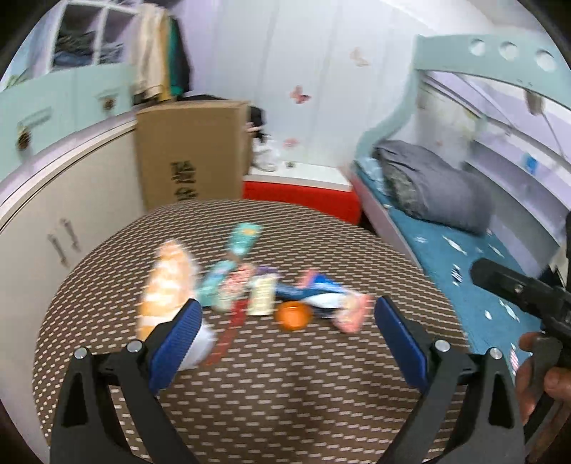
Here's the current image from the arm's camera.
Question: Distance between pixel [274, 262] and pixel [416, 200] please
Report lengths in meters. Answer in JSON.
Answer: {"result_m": 1.034}

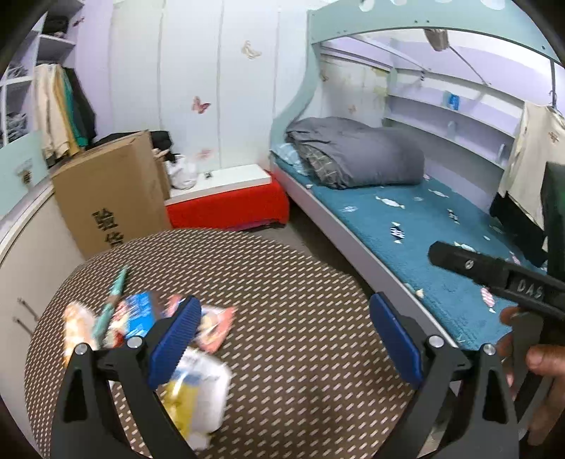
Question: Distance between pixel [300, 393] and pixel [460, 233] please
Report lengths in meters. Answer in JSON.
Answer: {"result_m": 1.157}

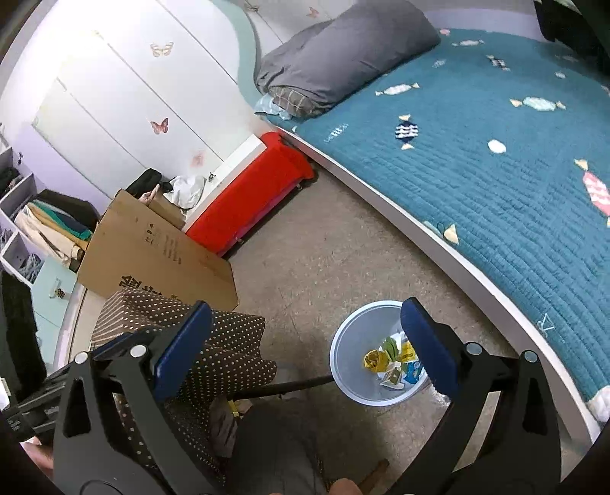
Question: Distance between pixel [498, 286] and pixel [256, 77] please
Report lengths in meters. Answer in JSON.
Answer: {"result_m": 1.507}

